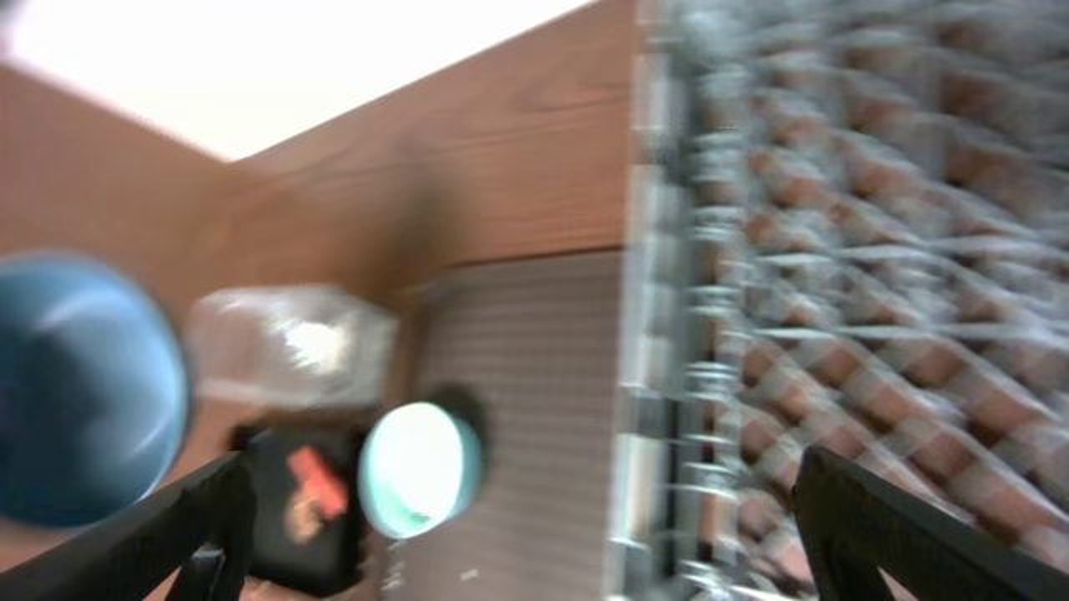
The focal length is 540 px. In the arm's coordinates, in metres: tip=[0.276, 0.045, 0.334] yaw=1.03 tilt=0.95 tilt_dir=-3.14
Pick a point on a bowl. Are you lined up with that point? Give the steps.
Bowl: at (94, 386)
Where the gripper would land if lowered vertically: (835, 494)
Gap right in the image: about -0.431 m
Gap up in the image: about 0.070 m
Image right, in the arm's axes = (cos(yaw), sin(yaw)) = (cos(1.03), sin(1.03)) = (0.515, 0.857)
Image up, in the arm's axes = (-sin(yaw), cos(yaw)) = (-0.857, 0.515)
Move = gap right * image right + gap up * image up = -0.431 * (0.515, 0.857) + 0.070 * (-0.857, 0.515) = (-0.282, -0.333) m
Target = tip + move = (0.276, 0.045) + (-0.282, -0.333) = (-0.006, -0.288) m
Distance to move = sqrt((-0.282)^2 + (-0.333)^2) = 0.436 m
Lined up (within 0.02 m)? 0.436 >= 0.02, so no
